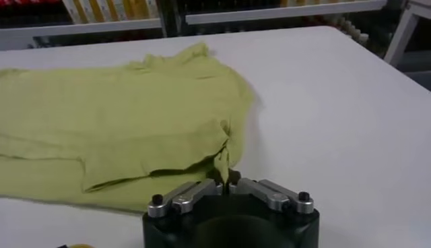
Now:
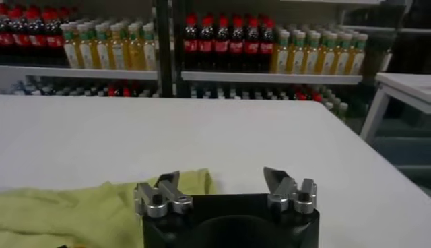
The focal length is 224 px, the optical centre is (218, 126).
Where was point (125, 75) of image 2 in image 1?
[129, 26]
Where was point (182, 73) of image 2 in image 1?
[187, 16]
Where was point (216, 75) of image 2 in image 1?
[222, 15]
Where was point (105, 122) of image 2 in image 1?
[111, 65]
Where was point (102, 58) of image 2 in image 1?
[103, 9]
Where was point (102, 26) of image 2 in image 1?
out of view
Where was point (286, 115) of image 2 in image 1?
[295, 42]
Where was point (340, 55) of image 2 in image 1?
out of view
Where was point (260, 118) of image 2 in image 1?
[266, 47]
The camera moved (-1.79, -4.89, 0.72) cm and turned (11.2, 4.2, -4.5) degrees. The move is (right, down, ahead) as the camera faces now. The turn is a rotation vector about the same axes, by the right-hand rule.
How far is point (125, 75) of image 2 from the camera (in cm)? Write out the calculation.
In image 1: (129, 26)
Lens distortion: small
With the camera's turn undone = (129, 26) rotated by (-11.2, -4.2, 4.5) degrees = (122, 66)
Parallax in y = 66 − 75 = -9 px, too small to triangulate
Depth by eye ≈ 104.8 cm
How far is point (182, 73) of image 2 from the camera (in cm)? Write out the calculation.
In image 1: (187, 16)
Lens distortion: small
With the camera's turn undone = (187, 16) rotated by (-11.2, -4.2, 4.5) degrees = (180, 63)
Parallax in y = 63 − 73 = -10 px
Pixels from centre = 63 − 126 = -63 px
Depth = (focal length × move down − pixels from centre × move ahead) / parallax = (224 × (-4.89) − (-63) × 0.72) / (-10) = (-1095.36 − (-45.36)) / (-10) = -1050 / (-10) = 105.0 cm
